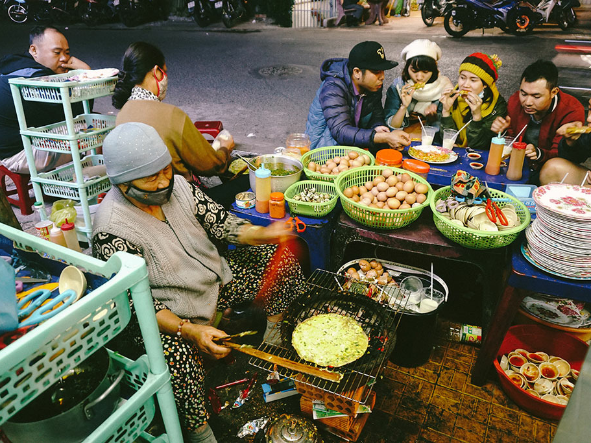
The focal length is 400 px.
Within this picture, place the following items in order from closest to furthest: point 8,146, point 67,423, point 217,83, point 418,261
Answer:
point 67,423 < point 418,261 < point 8,146 < point 217,83

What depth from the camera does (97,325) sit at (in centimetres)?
119

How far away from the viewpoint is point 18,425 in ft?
4.02

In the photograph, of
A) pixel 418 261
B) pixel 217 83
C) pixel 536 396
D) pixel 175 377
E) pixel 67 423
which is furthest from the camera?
pixel 217 83

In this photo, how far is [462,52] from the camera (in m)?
7.58

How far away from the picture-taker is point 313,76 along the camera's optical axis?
9358mm

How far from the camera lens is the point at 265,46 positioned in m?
12.0

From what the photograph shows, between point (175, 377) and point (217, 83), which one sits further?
point (217, 83)

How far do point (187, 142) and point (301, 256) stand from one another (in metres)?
1.27

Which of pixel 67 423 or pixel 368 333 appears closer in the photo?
pixel 67 423

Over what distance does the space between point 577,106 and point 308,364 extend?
3290 mm

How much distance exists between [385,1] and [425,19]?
0.80 metres

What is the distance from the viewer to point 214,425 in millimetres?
2468

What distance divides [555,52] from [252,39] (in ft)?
29.7

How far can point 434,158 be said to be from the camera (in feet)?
11.3

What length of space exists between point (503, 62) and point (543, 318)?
673cm

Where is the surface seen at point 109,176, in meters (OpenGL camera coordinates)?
(-0.95, 0.23, -2.07)

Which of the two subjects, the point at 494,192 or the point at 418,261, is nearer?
the point at 494,192

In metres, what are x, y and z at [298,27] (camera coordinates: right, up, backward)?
(0.10, 5.91, -12.13)

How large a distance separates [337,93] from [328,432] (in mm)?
2915

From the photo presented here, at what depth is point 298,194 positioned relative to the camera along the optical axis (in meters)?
2.96

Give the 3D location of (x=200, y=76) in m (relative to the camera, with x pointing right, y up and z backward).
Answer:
(-2.39, 3.63, -10.07)

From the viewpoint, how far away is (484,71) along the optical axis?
3.71 meters
